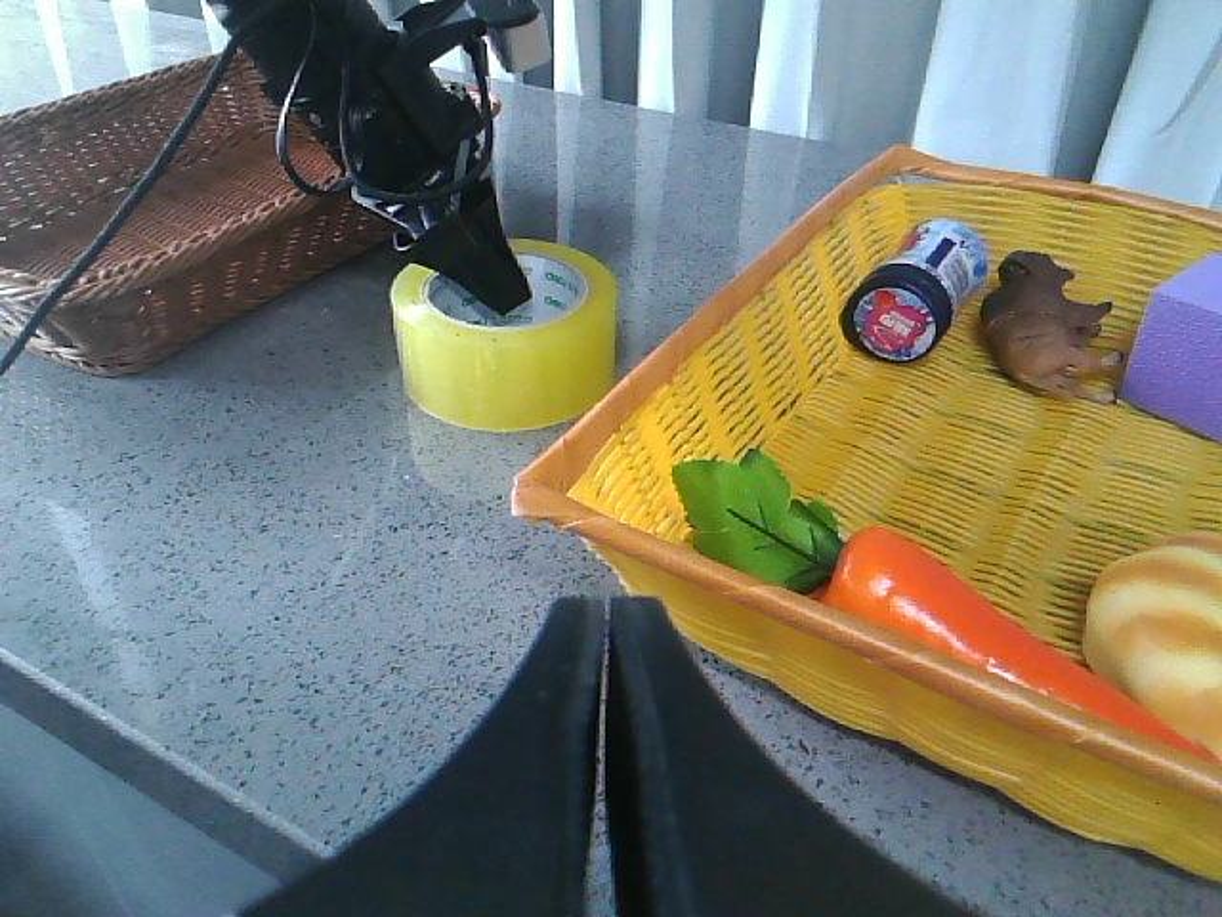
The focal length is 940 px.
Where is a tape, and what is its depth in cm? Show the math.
Position in the image: (527, 367)
Endpoints: (396, 336), (613, 336)
Span in the image = 613 − 396 = 217 px
True span ≈ 10.6 cm
Distance from the camera = focal length × true span ÷ span in the image = 940 × 10.6 ÷ 217 = 45.9 cm
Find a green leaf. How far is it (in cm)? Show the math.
Position in the image: (749, 524)
Endpoints: (673, 478), (838, 547)
Span in the image = √((838 − 673)² + (547 − 478)²) = 179 px
True span ≈ 6.4 cm
Distance from the camera = focal length × true span ÷ span in the image = 940 × 6.4 ÷ 179 = 33.6 cm
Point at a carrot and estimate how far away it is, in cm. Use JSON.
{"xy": [888, 581], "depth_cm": 30.1}
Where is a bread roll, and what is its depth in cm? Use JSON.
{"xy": [1152, 639], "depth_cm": 29.8}
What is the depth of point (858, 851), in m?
0.062
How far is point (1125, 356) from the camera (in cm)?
48.6
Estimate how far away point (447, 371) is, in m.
0.440
